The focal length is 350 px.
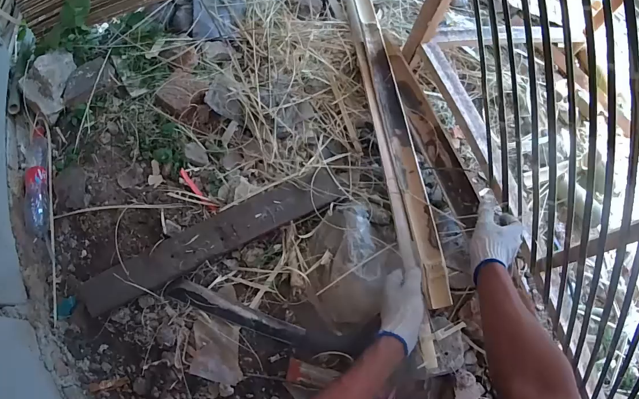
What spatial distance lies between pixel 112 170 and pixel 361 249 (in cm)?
51.4

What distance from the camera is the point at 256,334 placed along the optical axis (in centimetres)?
58.9

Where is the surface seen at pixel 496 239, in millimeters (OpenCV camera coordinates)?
(270, 64, 493)

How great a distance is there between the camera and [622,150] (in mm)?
890

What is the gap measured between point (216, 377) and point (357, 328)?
263 millimetres

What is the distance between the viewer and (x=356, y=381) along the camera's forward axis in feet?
1.307

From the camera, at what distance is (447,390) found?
57.1 centimetres

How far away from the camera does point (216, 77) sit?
69.3 cm

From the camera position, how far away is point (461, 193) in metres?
0.692

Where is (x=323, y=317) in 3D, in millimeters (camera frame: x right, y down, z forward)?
(2, 206, 598)

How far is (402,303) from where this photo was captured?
484mm

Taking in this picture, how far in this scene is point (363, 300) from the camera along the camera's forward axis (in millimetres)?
585

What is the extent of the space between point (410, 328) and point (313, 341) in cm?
18.3

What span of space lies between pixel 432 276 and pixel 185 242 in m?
0.432

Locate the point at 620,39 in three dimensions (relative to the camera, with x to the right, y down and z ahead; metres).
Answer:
(1.385, -0.787, 1.093)

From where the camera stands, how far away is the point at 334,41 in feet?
2.631
